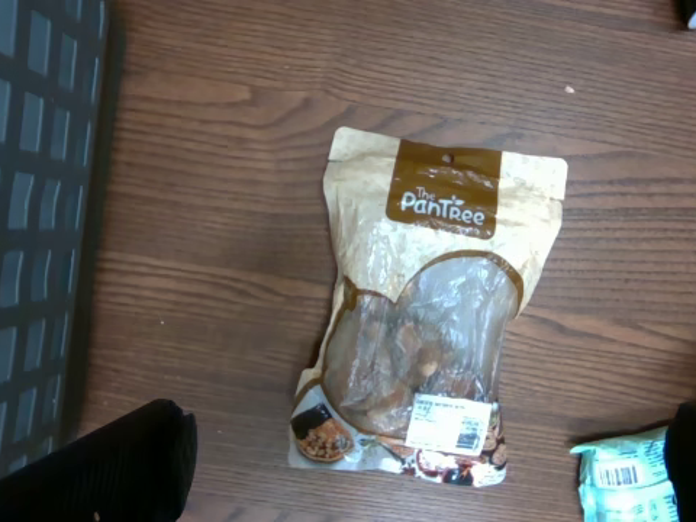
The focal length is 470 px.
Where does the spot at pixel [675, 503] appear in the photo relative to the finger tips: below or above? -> below
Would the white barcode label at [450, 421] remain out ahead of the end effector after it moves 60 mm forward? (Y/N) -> Y
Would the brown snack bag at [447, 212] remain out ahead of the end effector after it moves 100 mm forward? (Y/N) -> Y
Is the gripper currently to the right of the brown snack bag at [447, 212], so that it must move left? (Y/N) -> N
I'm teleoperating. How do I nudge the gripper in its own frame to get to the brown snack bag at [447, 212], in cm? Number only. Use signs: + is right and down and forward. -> (1.8, 3.0, 21.1)
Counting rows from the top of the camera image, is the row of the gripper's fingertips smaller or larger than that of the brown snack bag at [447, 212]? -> larger
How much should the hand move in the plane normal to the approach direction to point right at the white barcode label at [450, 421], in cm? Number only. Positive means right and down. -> (2.0, 14.6)
